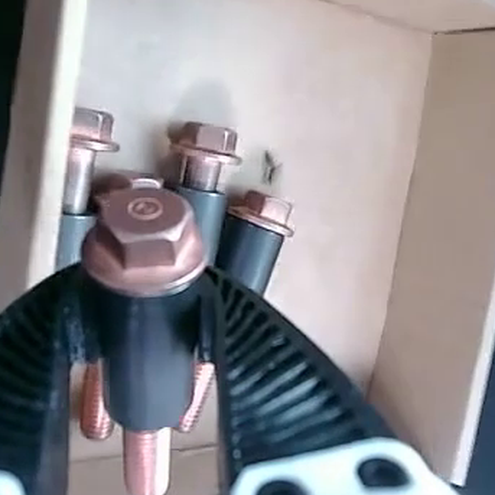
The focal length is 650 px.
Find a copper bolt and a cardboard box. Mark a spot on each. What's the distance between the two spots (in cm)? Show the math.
Copper bolt: at (205, 147), depth ≈ 20.6 cm
Cardboard box: at (189, 0), depth ≈ 21.3 cm
Gap across the image ≈ 4.8 cm
Depth gap = 21.3 − 20.6 = 0.7 cm
Total distance = √(gap across the image² + depth gap²) = √(4.8² + 0.7²) = 4.9 cm
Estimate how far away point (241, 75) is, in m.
0.23
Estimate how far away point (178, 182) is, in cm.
21.5
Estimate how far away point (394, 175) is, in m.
0.27
